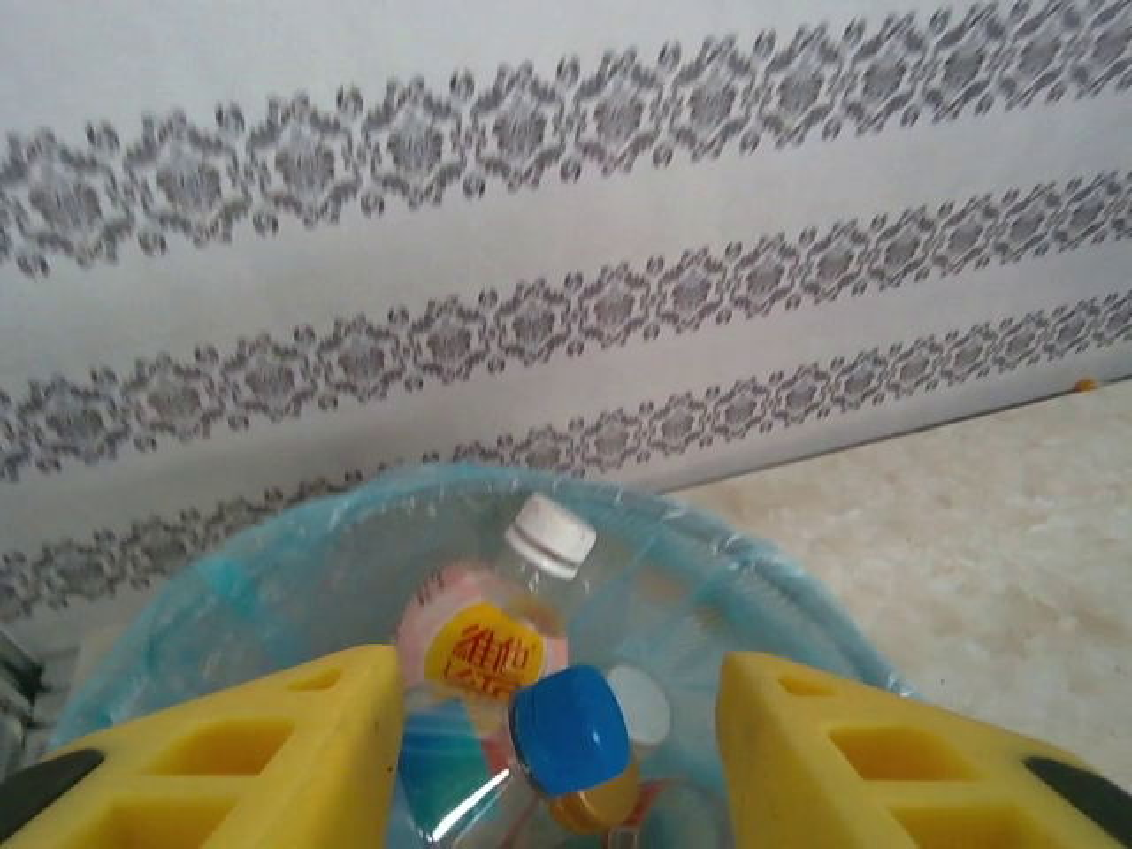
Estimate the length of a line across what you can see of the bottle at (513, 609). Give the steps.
True span ~ 7.8 cm
Edges: (426, 680), (593, 544)
Span in the image = sqrt((593 - 426)**2 + (680 - 544)**2) = 215 px
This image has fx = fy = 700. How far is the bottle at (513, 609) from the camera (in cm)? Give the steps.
Distance = focal length * true span / span in the image = 700 * 7.8 / 215 = 25.4 cm
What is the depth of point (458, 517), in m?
0.28
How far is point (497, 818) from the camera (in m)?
0.20
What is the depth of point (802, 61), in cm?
41.5
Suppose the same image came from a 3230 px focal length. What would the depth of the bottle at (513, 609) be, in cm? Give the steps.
Distance = focal length * true span / span in the image = 3230 * 7.8 / 215 = 117.2 cm
